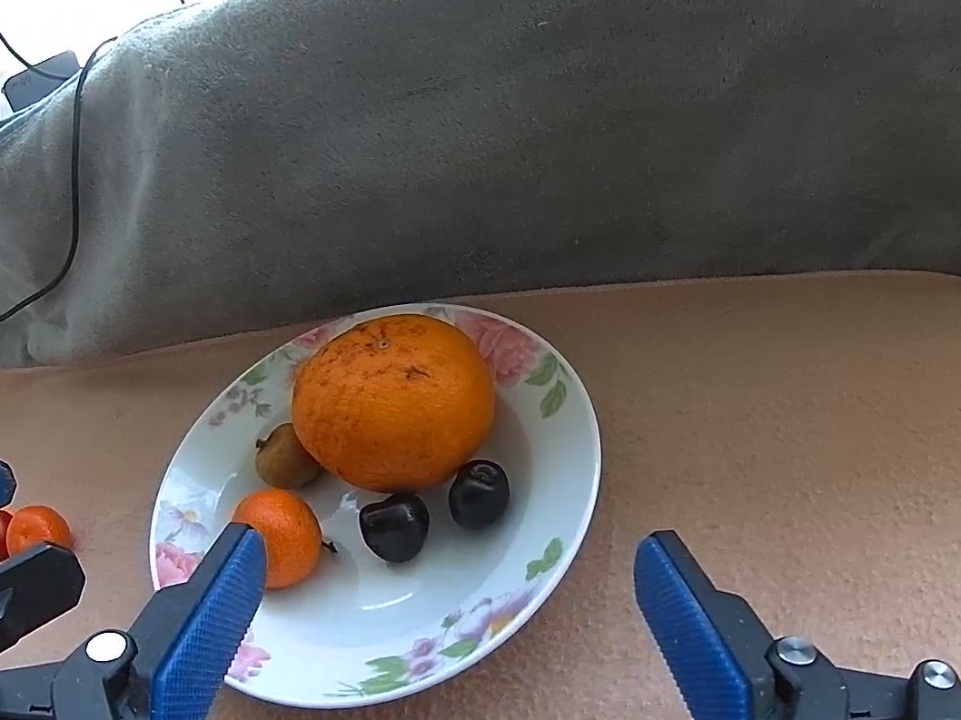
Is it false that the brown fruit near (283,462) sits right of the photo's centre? yes
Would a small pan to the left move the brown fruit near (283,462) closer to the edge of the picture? no
